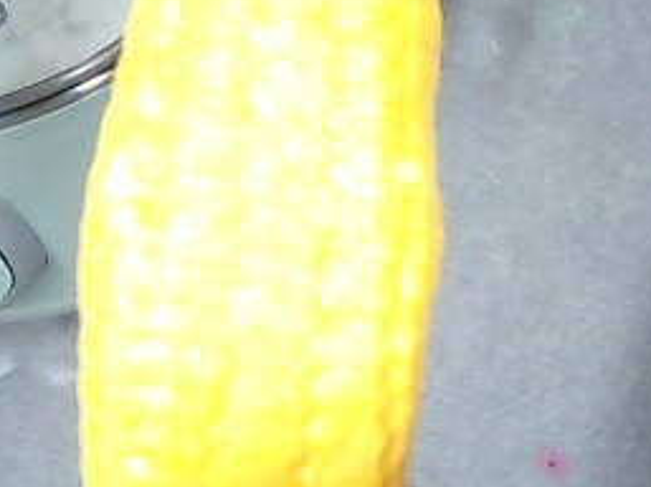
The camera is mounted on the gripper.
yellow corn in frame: Yep
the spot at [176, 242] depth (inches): 4.2
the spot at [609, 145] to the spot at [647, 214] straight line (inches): 1.3
